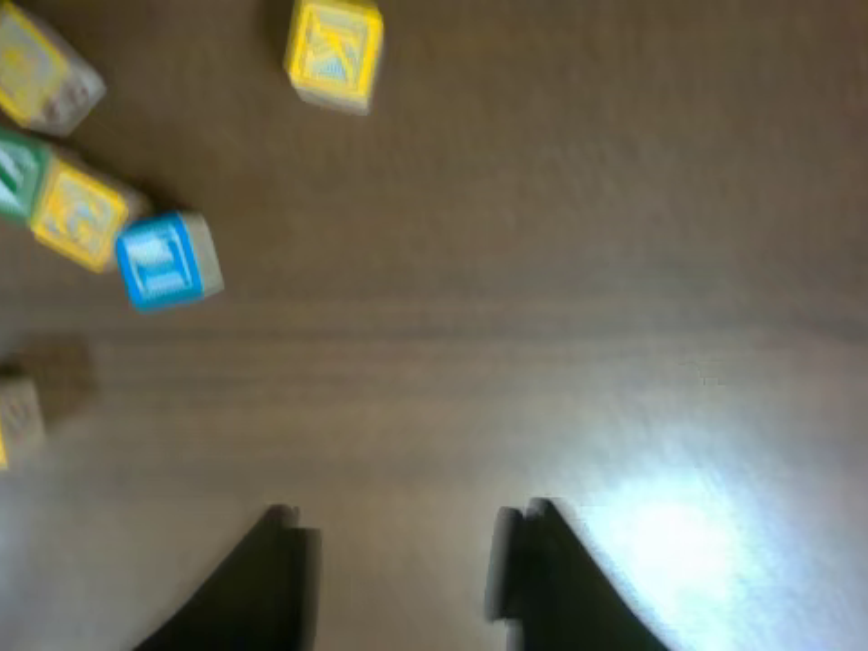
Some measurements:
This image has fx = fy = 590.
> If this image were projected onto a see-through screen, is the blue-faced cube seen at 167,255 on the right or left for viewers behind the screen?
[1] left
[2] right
2
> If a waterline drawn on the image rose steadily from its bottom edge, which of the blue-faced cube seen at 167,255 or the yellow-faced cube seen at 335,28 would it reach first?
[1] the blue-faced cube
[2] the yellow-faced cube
1
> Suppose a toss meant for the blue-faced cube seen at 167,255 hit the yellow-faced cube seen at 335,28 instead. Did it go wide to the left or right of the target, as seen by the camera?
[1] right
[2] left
1
